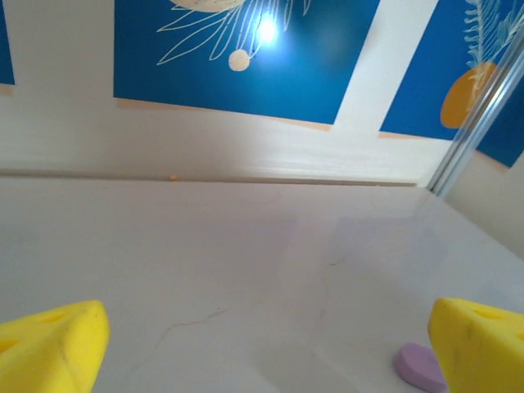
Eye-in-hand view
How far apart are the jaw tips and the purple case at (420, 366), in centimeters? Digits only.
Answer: 33.5
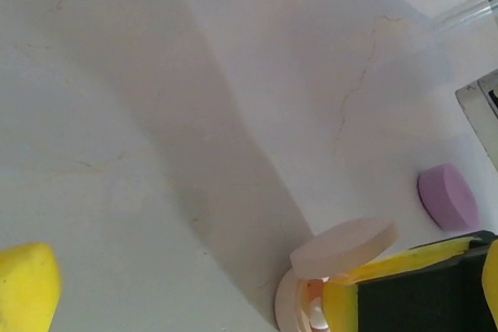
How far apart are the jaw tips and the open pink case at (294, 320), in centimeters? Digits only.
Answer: 10.9
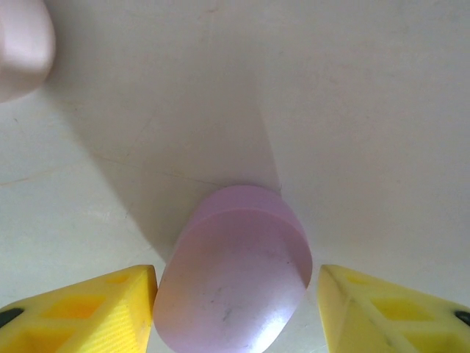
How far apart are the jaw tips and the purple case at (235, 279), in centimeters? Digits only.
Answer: 1.4
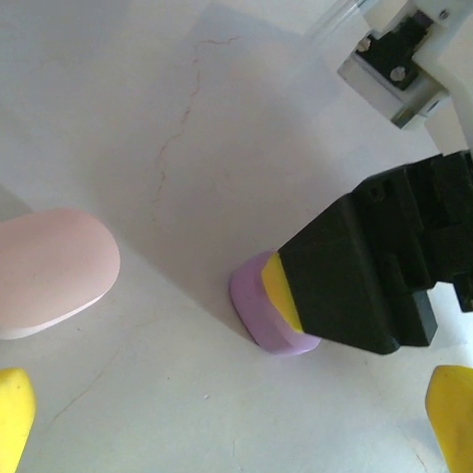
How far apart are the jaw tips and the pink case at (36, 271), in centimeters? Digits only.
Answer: 8.3
